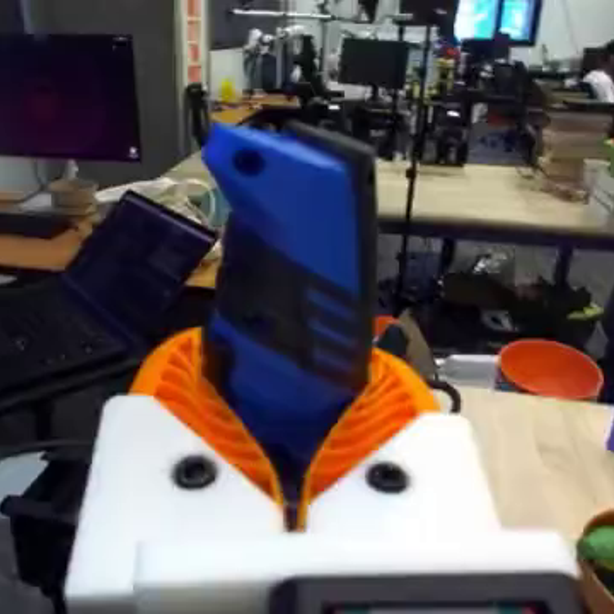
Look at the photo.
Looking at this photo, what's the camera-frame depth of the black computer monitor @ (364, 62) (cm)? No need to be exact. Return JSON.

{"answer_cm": 482}

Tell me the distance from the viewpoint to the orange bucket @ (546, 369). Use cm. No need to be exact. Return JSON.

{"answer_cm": 104}

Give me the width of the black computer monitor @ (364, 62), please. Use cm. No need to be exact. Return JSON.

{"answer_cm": 33}

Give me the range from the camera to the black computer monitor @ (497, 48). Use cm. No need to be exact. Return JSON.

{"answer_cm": 573}

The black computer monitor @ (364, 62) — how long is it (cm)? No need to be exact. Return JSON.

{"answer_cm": 50}

